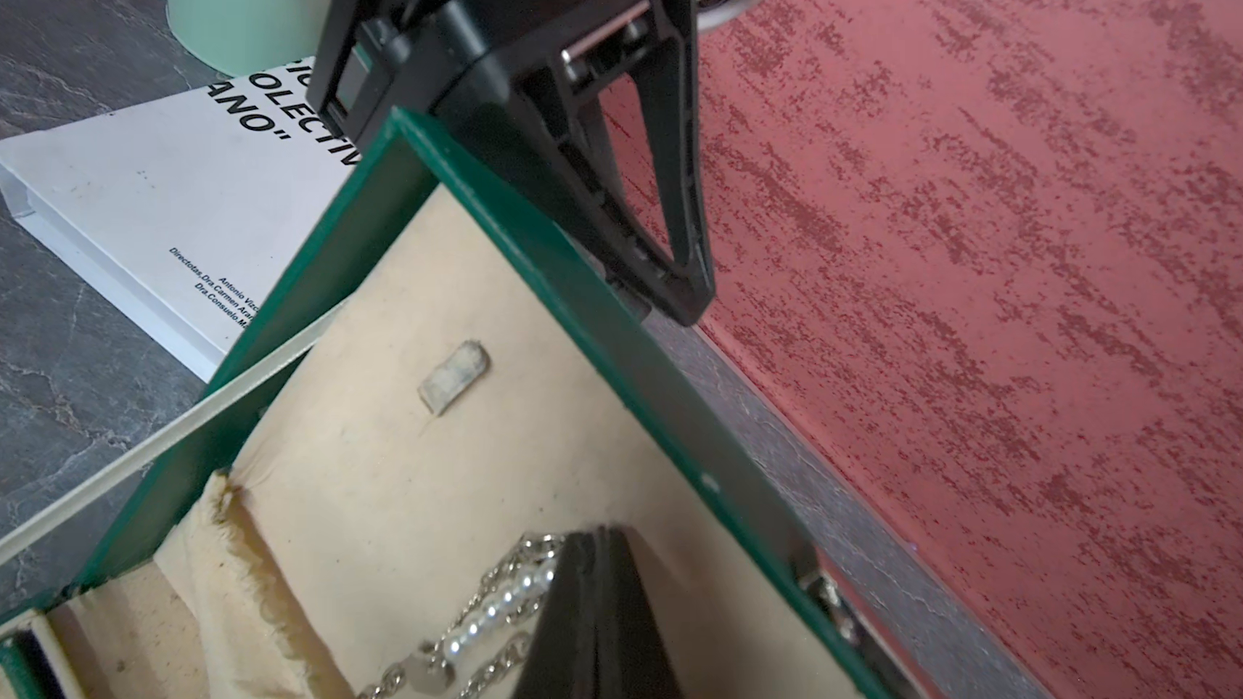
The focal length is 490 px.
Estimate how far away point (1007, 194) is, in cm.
31.1
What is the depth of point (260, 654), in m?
0.13
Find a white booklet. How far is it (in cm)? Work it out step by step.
Pixel: (174, 194)
Endpoints: (84, 279), (260, 72)
Size in pixels = √((260 - 84)² + (279 - 72)²) = 272 px
Real size ≈ 13.1 cm
Distance from the camera = focal length × real size / size in pixels = 490 × 13.1 / 272 = 23.6 cm
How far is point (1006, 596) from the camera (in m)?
0.43
